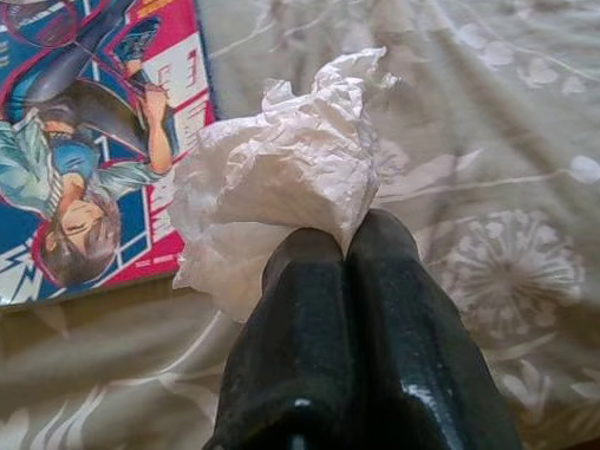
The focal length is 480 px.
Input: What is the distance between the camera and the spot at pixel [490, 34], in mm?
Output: Approximately 323 mm.
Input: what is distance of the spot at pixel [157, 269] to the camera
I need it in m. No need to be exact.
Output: The camera is 0.28 m from the spot at pixel [157, 269].
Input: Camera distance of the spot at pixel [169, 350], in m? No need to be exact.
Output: Somewhere near 0.28 m.
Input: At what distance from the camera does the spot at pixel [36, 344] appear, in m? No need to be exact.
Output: 0.29 m from the camera.
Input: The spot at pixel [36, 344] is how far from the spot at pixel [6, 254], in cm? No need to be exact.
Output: The distance is about 6 cm.
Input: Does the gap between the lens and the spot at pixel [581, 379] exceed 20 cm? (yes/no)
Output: yes
